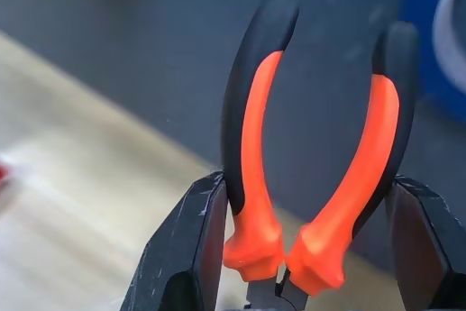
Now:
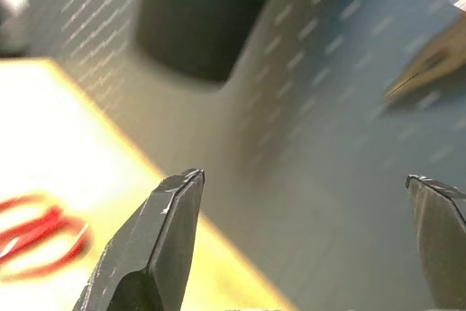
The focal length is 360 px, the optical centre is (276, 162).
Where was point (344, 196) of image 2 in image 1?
[215, 17]
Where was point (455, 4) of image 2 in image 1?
out of view
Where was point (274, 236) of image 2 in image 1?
[157, 87]
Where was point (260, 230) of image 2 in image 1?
[140, 84]
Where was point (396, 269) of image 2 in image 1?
[282, 91]
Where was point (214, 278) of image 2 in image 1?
[104, 146]
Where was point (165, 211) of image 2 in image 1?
on the gripper
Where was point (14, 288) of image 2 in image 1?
out of view
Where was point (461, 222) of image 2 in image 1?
on the gripper
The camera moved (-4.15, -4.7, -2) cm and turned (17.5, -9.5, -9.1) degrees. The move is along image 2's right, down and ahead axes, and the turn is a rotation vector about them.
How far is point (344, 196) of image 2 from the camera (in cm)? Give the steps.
Match in image 1: (215, 17)
Lens distortion: small
With the camera's turn undone = (215, 17) rotated by (-17.5, 9.5, 9.1) degrees = (291, 132)
Shift in y = 132 - 196 = -64 px
Pixels from centre = 132 - 162 = -30 px
Depth = (focal length · move down - pixels from centre · move ahead) / shift = (360 · (-4.7) - (-30) · (-2)) / (-64) = (-1692 - 60) / (-64) = -1752 / (-64) = 27.4 cm
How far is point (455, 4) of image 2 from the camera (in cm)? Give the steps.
Match in image 1: out of view, so can't triangulate
Depth ≈ 19.6 cm
